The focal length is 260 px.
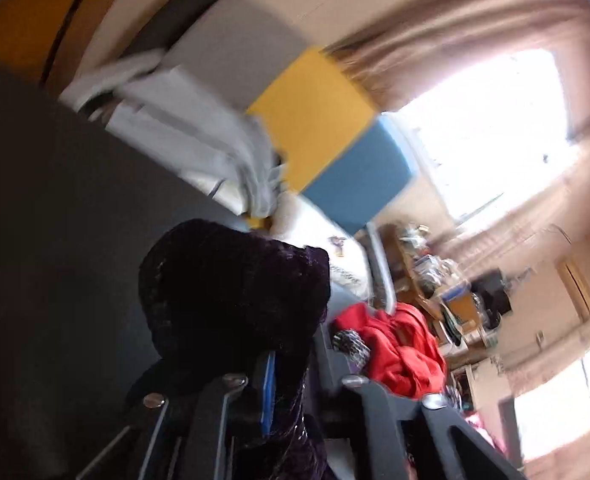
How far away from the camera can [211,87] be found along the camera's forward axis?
2.510 ft

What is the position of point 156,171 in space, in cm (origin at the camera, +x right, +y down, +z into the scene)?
(-23.6, -12.1, 39.2)

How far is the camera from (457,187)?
1.498 m

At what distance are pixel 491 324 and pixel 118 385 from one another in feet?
10.231

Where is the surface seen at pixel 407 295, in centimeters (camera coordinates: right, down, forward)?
(64.5, 30.9, 136.4)

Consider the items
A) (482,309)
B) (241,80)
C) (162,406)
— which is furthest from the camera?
(482,309)

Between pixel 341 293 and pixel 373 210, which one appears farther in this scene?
pixel 373 210

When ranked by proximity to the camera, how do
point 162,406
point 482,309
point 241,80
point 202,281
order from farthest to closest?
point 482,309 > point 241,80 > point 202,281 > point 162,406

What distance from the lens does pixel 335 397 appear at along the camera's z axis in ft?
0.224

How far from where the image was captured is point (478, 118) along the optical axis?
1148 millimetres

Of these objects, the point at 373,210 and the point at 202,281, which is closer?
the point at 202,281

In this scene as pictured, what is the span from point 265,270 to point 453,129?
63.40 inches

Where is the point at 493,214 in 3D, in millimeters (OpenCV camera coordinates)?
(1417, -214, 1456)

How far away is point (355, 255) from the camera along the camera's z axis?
1029 millimetres

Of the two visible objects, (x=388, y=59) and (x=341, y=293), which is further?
(x=388, y=59)

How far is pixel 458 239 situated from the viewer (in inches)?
63.87

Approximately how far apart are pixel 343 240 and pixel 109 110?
90.8cm

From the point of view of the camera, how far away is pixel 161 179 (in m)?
0.392

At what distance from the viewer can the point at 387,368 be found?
433 millimetres

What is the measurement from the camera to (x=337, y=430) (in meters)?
0.060

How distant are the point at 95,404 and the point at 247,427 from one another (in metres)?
0.228

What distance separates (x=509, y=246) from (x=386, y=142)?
4.478ft

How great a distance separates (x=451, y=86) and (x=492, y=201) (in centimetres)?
97.1
